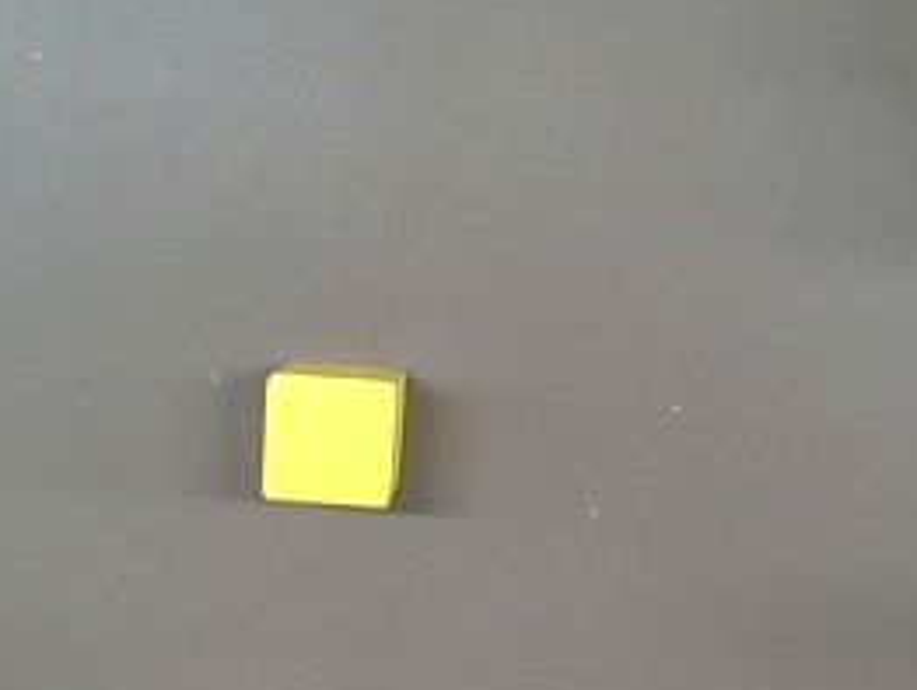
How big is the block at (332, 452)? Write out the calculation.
Real span ≈ 5.3 cm
Edge pixels: (329, 506), (337, 366)
Span in the image = √((337 − 329)² + (506 − 366)²) = 140 px
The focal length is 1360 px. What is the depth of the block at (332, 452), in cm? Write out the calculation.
Depth = focal length × real span ÷ span in the image = 1360 × 5.3 ÷ 140 = 51.5 cm
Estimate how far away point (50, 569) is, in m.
0.585
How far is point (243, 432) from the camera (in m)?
0.570
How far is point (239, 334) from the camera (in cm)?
56.1
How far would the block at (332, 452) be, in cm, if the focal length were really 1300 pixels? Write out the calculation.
Depth = focal length × real span ÷ span in the image = 1300 × 5.3 ÷ 140 = 49.2 cm
